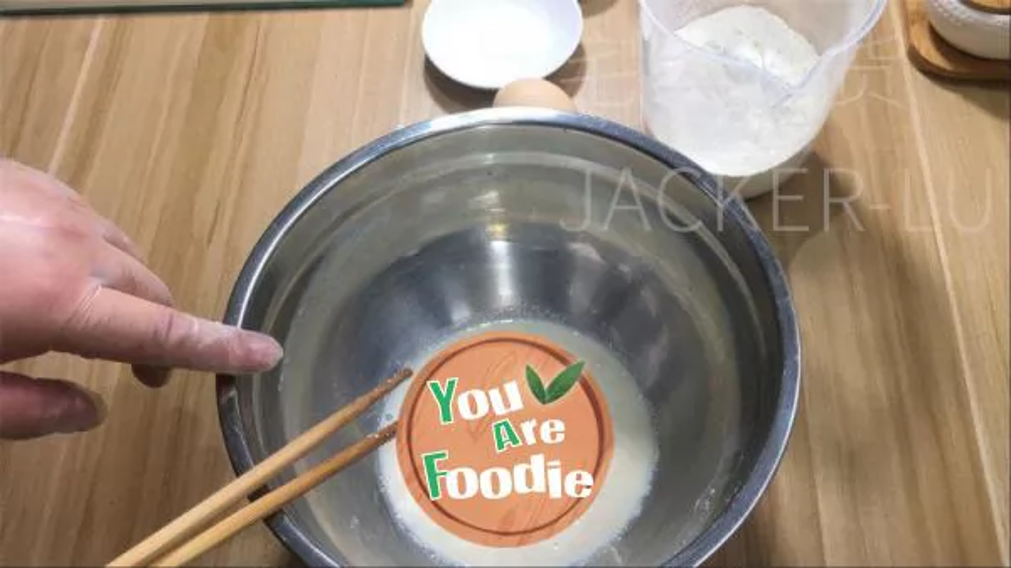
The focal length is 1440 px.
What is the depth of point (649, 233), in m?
0.92
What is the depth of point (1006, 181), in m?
0.97
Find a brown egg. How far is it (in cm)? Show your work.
Location: (534, 95)
Edge pixels: (499, 91), (575, 103)
Span in pixels = √((575 − 499)² + (103 − 91)²) = 77 px
Actual span ≈ 5.1 cm
Distance from the camera = focal length × actual span / span in pixels = 1440 × 5.1 / 77 = 95.4 cm
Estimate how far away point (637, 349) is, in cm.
94.7
